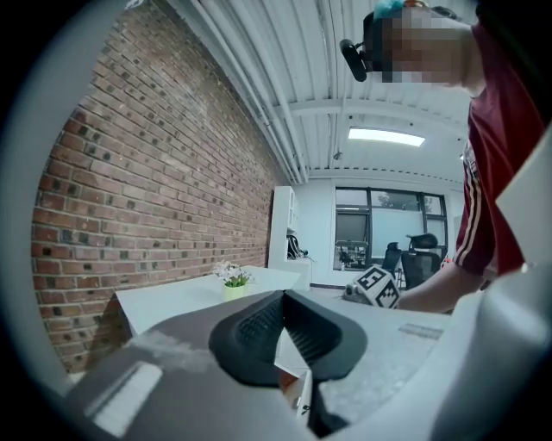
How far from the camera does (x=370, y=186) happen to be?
286.4 centimetres

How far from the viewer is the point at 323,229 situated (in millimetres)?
2824

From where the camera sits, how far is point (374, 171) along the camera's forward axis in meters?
2.587

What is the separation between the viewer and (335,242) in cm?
296.6

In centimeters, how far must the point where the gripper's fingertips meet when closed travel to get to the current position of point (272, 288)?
75.8

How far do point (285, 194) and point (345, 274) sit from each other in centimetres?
221.9

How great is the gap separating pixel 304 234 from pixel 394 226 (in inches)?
92.55

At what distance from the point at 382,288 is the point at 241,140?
150.8 cm

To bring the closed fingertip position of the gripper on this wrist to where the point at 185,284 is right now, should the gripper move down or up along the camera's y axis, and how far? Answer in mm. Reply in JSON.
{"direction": "down", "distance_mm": 309}

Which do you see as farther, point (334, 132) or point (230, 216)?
point (334, 132)

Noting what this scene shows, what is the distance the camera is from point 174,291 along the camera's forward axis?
0.506m

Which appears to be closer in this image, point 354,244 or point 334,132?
point 334,132

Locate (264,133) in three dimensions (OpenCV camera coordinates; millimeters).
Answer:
(-213, -1294, 1664)

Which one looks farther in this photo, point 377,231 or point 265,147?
point 377,231

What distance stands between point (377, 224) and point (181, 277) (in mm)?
3665

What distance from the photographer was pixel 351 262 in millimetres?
2806

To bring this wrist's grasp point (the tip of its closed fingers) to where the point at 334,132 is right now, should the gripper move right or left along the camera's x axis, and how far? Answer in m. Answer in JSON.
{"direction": "right", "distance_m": 0.913}

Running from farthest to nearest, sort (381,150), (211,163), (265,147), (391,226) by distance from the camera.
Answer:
1. (391,226)
2. (381,150)
3. (265,147)
4. (211,163)

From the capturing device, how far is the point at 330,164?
2734 millimetres

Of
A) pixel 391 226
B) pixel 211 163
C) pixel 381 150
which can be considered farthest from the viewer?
pixel 391 226

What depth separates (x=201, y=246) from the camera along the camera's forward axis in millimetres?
827

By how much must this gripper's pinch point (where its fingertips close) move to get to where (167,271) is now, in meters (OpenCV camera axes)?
(-0.636, 0.224, 0.466)

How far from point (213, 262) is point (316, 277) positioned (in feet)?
7.790

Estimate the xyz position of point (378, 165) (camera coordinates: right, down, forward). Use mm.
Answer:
(2275, -1315, 2420)

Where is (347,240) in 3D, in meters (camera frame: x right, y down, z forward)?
(1.642, 0.433, 2.916)

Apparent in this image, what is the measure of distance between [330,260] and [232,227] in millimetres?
2310

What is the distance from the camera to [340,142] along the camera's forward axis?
1830mm
